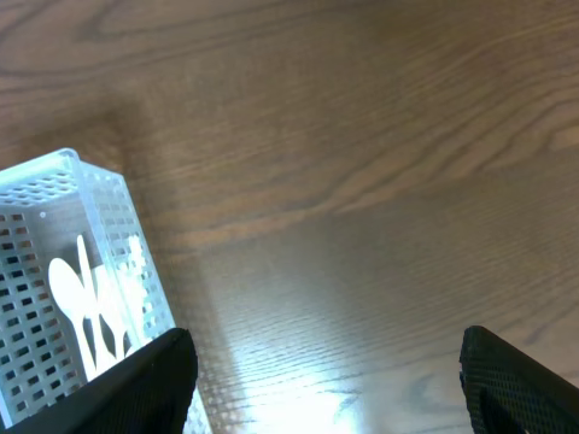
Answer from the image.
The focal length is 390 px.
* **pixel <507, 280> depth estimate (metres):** 0.371
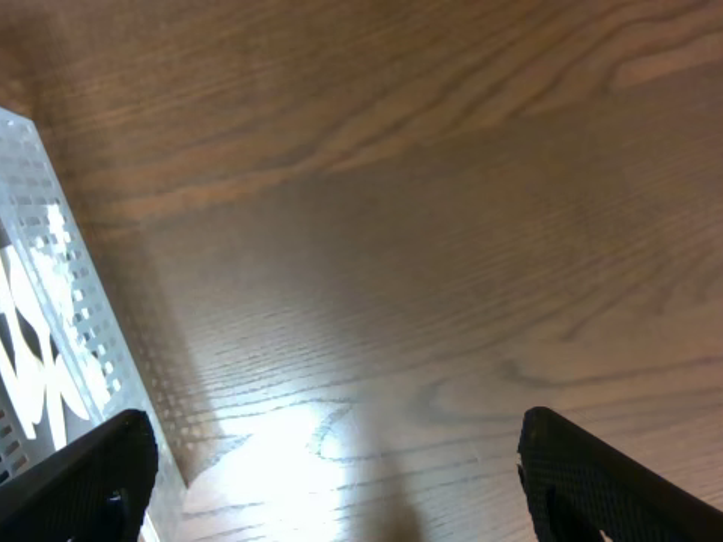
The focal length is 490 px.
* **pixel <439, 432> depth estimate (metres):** 0.404
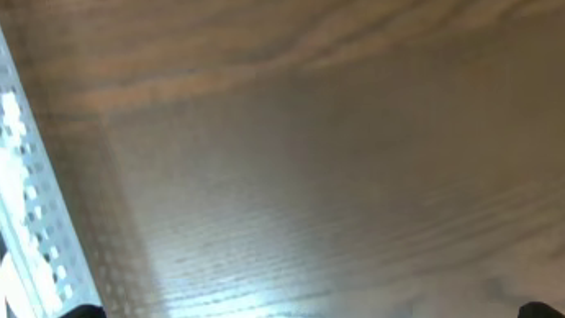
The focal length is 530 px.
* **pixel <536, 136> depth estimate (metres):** 0.374
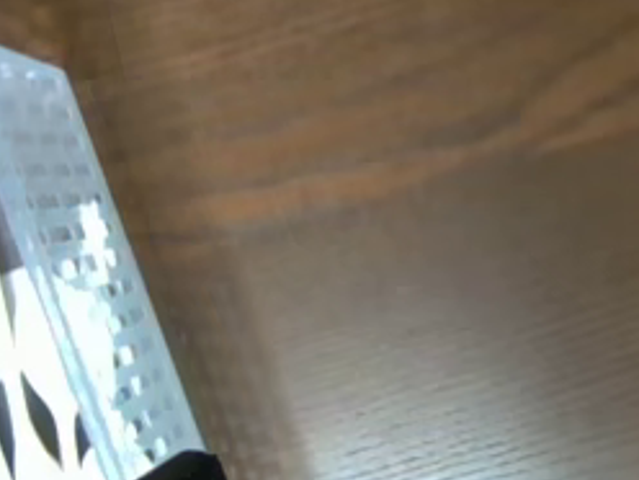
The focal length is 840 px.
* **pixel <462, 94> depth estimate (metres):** 0.374
